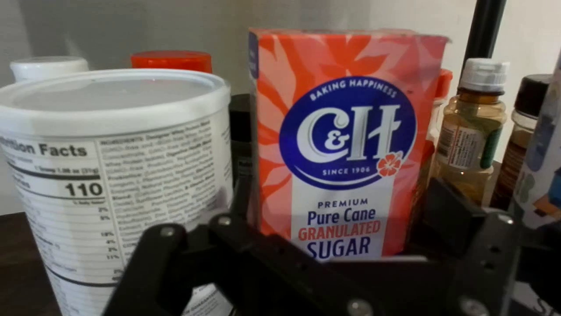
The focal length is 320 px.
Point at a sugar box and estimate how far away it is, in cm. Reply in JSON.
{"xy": [346, 140], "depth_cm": 17.0}
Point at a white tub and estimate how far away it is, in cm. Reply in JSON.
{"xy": [118, 175], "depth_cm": 12.1}
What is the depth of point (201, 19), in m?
0.399
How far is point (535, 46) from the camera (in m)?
0.623
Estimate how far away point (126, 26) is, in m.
0.373
